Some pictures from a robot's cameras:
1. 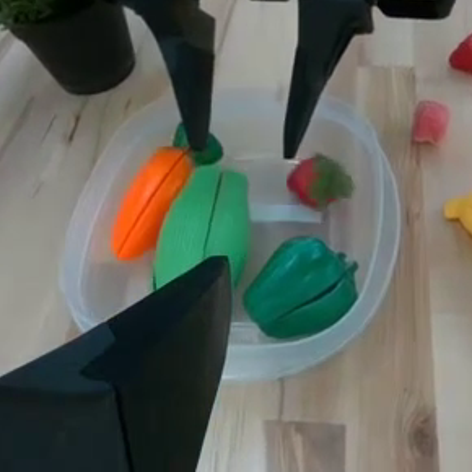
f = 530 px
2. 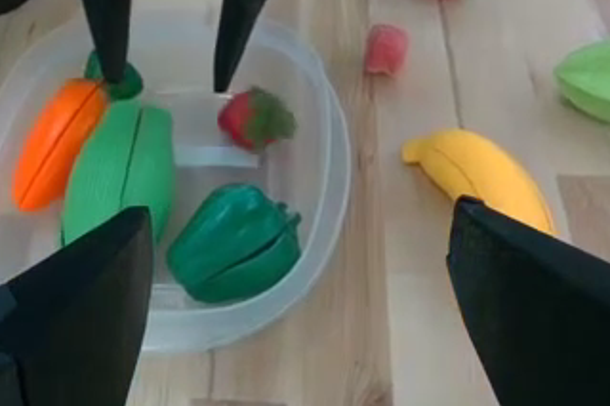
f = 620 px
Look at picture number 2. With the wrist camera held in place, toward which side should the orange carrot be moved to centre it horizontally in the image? right
